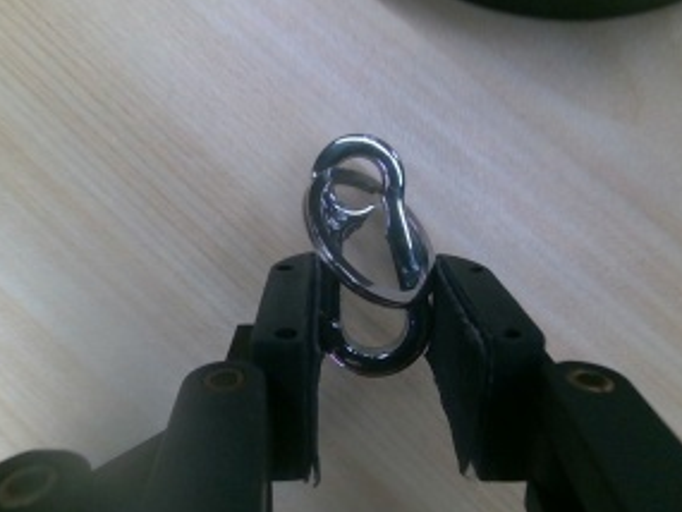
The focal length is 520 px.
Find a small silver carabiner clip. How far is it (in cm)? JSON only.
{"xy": [336, 221], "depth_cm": 9.9}
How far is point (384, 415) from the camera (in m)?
0.126
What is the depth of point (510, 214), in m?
0.121
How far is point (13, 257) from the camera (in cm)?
12.4
